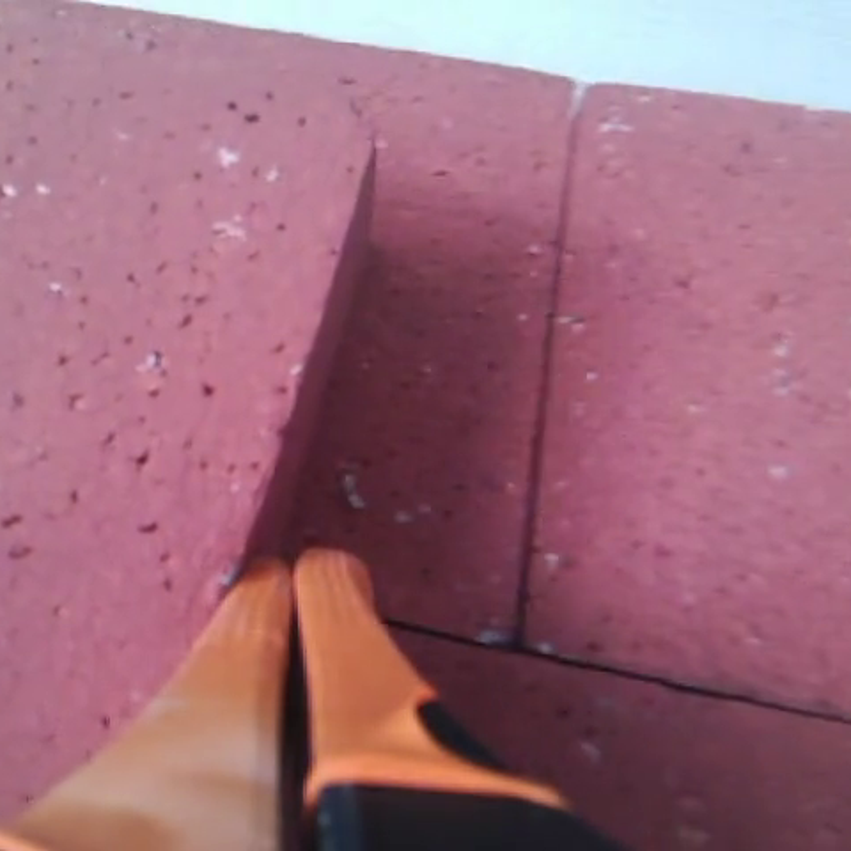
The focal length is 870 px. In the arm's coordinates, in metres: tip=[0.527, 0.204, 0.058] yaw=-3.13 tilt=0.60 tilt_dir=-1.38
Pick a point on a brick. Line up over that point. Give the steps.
Brick: pixel (702, 545)
Spot straight below the gripper: (316, 612)
Error right in the picture: about 0.067 m
Error up in the picture: about 0.013 m
Picture right, in the arm's axes = (cos(yaw), sin(yaw)) = (cos(-3.13), sin(-3.13)) = (-1.000, -0.012)
Picture up, in the arm's axes = (-sin(yaw), cos(yaw)) = (0.012, -1.000)
Move = error right * picture right + error up * picture up = 0.067 * (-1.000, -0.012) + 0.013 * (0.012, -1.000) = (-0.067, -0.014) m
Target = tip + move = (0.527, 0.204) + (-0.067, -0.014) = (0.460, 0.190) m
Length of the move = sqrt((-0.067)^2 + (-0.014)^2) = 0.068 m
Lined up before the move (within 0.02 m)? 0.068 >= 0.02, so no
